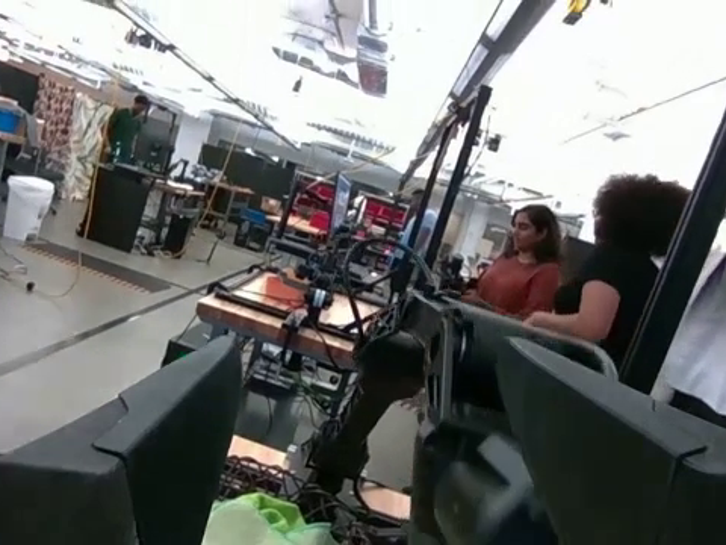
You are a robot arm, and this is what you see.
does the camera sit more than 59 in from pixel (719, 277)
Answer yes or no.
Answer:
yes
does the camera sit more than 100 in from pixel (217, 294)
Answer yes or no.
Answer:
no
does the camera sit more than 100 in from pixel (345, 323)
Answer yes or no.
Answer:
no
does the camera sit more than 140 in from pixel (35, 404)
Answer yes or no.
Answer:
no
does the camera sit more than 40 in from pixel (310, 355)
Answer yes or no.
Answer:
yes
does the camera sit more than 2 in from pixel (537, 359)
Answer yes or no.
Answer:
yes
